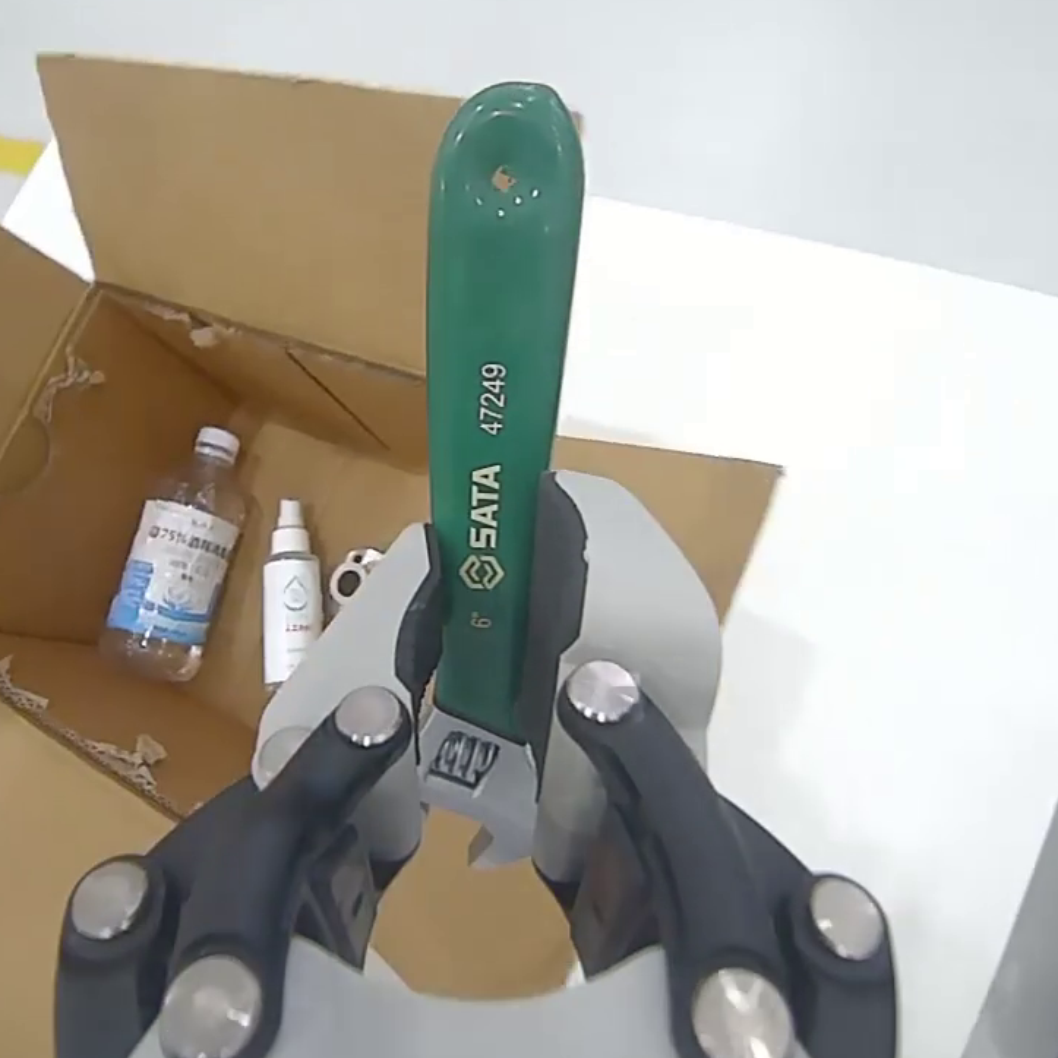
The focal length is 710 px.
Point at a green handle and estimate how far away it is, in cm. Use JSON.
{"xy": [509, 169], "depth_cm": 9.9}
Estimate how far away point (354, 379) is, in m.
0.38
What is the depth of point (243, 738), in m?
0.47
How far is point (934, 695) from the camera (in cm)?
38.5
